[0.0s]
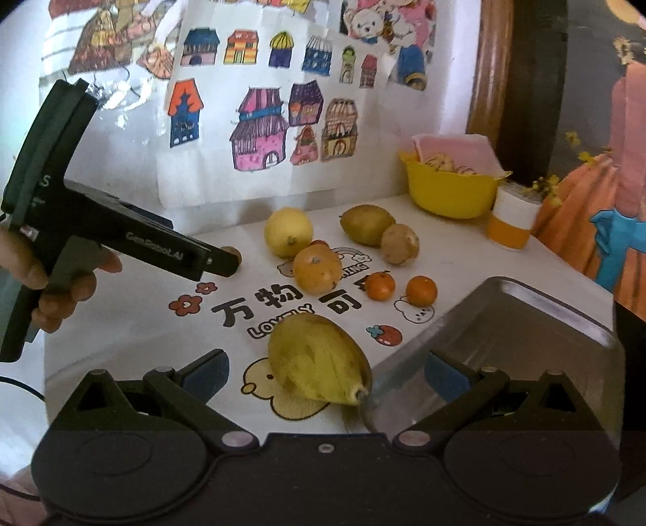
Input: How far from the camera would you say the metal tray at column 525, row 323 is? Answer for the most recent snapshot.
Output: Around 11.1 inches.
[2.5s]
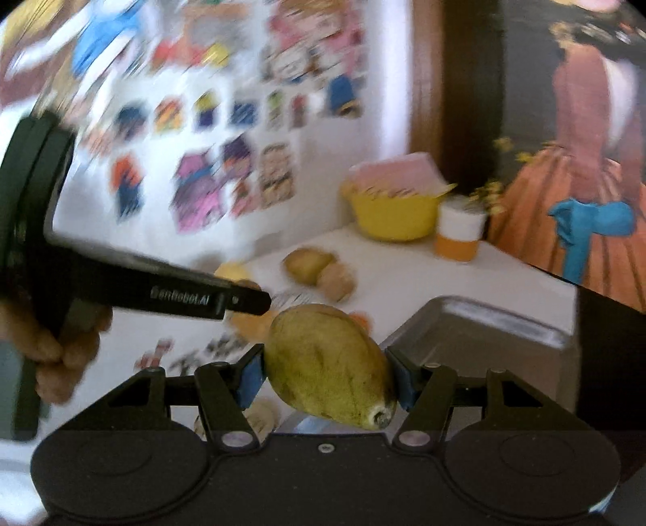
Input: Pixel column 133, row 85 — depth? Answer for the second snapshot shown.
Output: 10.2 inches.
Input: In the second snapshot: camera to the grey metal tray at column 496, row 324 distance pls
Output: That's 13.0 inches.
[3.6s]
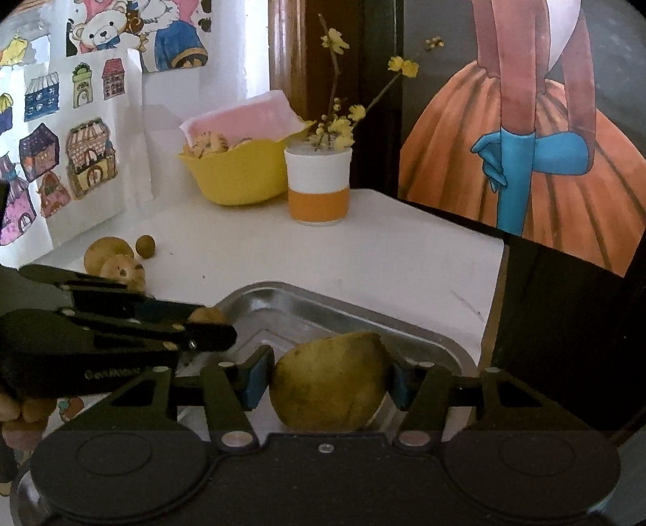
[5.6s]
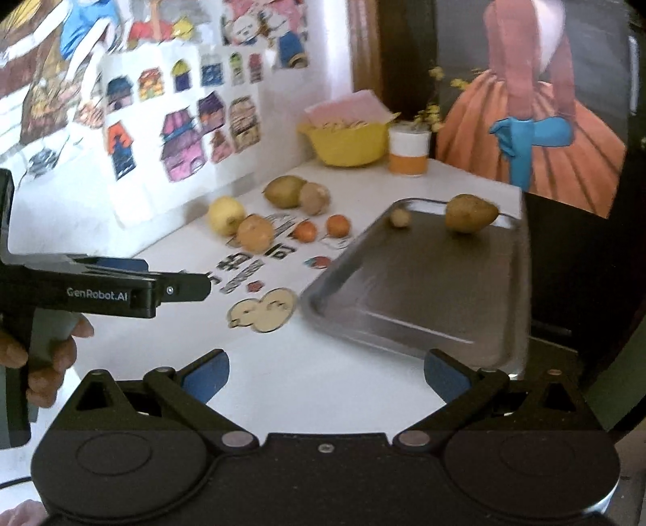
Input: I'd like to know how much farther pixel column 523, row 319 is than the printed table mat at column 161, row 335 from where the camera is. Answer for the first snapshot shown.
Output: 2.6 inches.
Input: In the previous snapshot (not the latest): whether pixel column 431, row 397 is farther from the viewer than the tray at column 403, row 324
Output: nope
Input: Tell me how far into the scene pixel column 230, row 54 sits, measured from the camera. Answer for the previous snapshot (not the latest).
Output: Pixel column 230, row 54 sits about 16.8 inches away.
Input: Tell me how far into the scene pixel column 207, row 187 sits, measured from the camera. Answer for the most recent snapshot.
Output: It's roughly 18.3 inches from the lens.
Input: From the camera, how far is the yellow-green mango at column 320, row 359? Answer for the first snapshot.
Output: Looks like 6.5 inches.
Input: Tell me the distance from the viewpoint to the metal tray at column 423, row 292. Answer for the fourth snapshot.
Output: That's 11.7 inches.
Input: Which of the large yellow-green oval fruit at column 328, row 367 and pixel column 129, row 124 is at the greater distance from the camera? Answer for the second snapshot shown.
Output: Pixel column 129, row 124 sits farther back.
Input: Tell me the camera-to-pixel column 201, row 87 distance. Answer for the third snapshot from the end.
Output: 12.7 inches from the camera.
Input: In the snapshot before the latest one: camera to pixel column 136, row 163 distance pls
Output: Close to 14.8 inches.
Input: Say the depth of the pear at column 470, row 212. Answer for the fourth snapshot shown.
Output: 13.3 inches, roughly.
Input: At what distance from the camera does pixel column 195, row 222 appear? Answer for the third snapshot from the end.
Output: Depth: 15.7 inches.
